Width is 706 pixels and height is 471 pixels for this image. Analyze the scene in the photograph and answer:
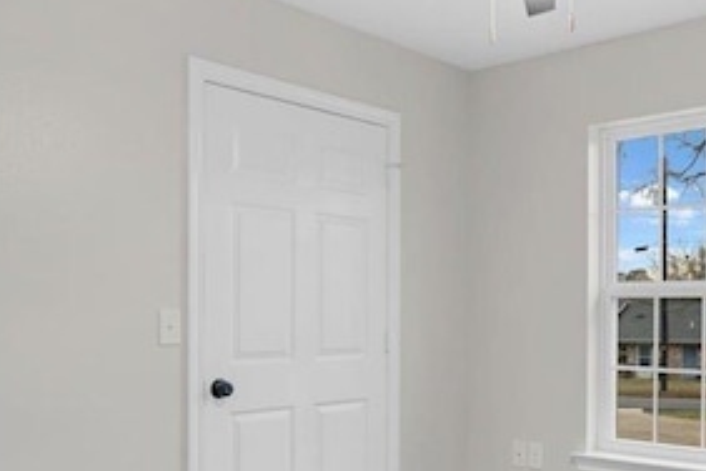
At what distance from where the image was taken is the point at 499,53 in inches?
162

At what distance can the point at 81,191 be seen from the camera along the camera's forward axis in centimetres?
301

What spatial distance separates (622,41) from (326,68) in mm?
1292

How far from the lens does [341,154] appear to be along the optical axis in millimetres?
3819

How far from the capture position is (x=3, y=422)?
2.77 meters

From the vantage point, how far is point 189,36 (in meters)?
3.33

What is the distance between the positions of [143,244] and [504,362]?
6.01 ft

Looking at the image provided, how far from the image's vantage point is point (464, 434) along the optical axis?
423 cm

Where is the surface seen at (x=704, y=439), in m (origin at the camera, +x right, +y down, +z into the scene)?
(1.50, 0.87, 3.43)

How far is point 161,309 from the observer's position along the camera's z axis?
10.4ft

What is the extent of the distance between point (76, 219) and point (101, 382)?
1.76 feet

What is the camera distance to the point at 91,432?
2.96 m

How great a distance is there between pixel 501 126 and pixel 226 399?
1.89 metres

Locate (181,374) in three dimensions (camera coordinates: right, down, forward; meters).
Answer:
(-0.60, 0.51, 3.20)

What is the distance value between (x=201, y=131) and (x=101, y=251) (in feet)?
1.95

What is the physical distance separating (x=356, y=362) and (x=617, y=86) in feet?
5.51

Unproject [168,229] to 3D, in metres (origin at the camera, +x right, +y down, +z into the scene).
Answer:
(-0.63, -0.01, 3.21)

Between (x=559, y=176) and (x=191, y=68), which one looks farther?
(x=559, y=176)

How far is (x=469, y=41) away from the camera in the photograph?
3.95 metres
